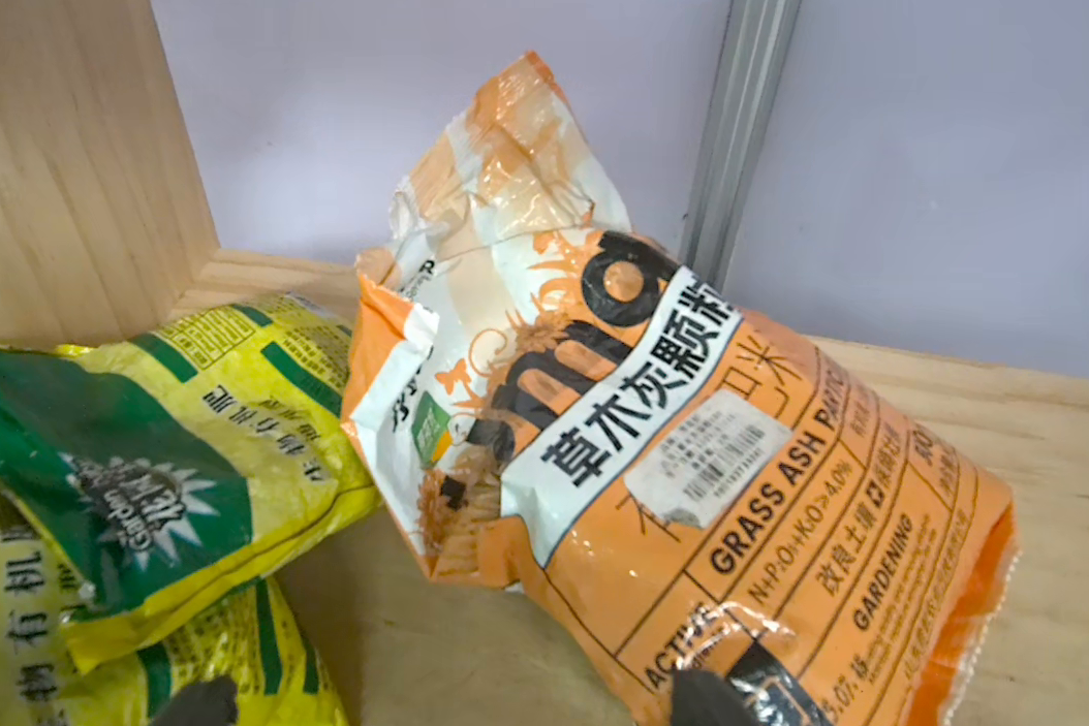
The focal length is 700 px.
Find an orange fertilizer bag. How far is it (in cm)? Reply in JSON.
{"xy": [697, 483], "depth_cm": 16.0}
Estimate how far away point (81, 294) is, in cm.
24.1
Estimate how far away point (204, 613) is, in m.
0.151
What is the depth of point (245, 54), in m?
0.374
